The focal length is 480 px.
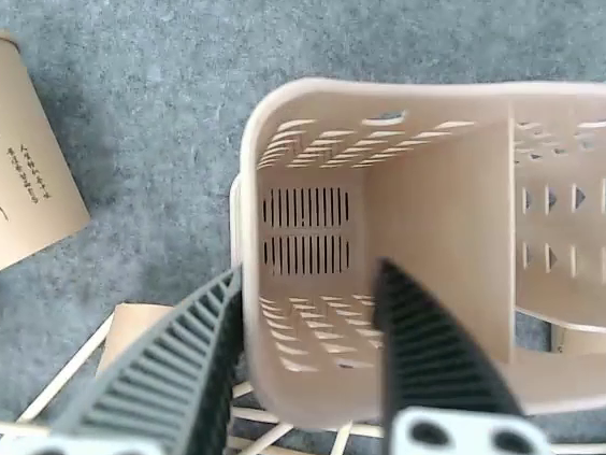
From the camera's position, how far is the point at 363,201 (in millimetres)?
254

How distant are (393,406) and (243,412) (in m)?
0.187

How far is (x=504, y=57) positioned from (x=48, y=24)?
0.243 meters

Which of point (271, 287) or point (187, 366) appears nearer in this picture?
point (187, 366)

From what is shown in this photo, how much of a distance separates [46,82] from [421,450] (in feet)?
0.827

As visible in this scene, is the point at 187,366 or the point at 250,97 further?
the point at 250,97

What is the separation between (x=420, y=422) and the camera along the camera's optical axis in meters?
0.078

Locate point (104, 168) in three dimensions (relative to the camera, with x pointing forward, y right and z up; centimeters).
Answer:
(24.7, -10.1, 3.0)

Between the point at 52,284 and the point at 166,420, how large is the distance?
7.51 inches

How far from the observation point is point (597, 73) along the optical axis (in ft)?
0.893

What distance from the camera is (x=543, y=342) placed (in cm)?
27.9

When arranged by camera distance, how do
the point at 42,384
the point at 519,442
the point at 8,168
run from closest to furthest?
the point at 519,442 → the point at 8,168 → the point at 42,384

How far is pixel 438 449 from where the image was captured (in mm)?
74

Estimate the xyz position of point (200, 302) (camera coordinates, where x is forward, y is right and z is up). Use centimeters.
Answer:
(11.5, -2.4, -1.8)

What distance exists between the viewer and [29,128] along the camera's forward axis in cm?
20.5

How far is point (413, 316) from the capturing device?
113 millimetres

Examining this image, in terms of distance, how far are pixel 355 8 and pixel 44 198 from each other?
183 millimetres

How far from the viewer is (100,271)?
0.809 feet

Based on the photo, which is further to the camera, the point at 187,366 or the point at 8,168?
the point at 8,168

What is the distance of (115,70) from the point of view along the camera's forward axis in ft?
0.816

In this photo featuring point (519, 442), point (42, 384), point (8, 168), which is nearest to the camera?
point (519, 442)

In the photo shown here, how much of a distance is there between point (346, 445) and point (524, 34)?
244 millimetres

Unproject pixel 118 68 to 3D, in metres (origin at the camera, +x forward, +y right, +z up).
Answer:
(0.249, -0.095, 0.082)
